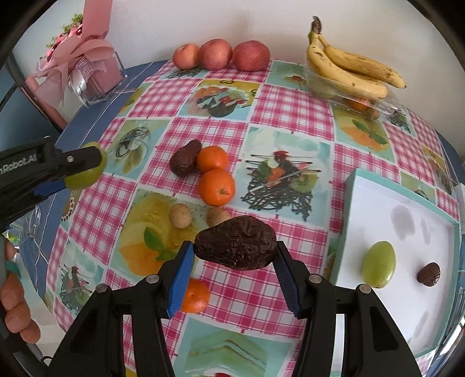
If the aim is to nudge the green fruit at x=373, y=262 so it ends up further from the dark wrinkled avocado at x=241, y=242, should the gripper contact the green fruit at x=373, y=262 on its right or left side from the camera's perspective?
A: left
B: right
A: left

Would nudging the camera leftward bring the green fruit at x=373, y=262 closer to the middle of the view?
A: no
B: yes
A: no

